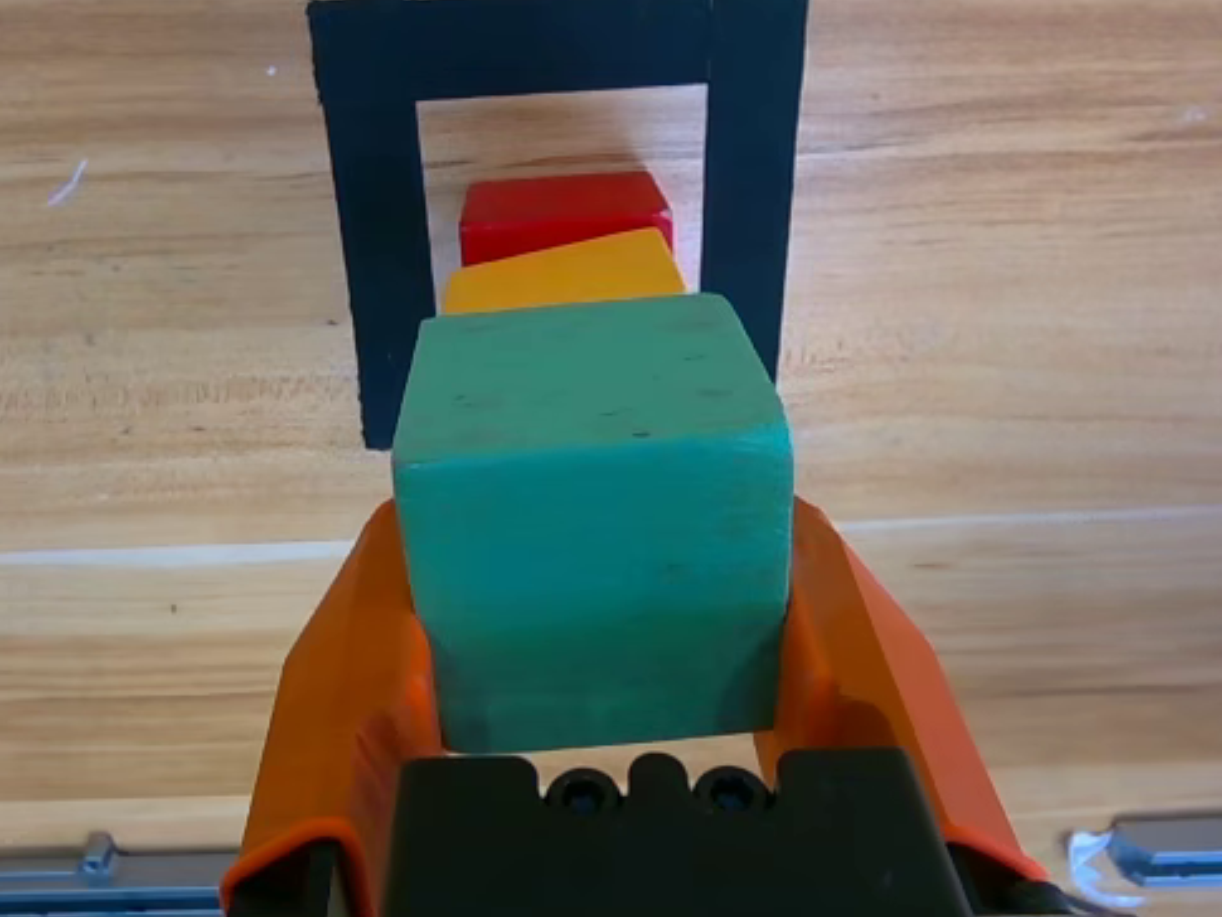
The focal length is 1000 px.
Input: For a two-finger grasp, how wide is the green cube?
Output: roughly 4.2 cm
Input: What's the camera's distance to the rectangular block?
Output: roughly 18.9 cm
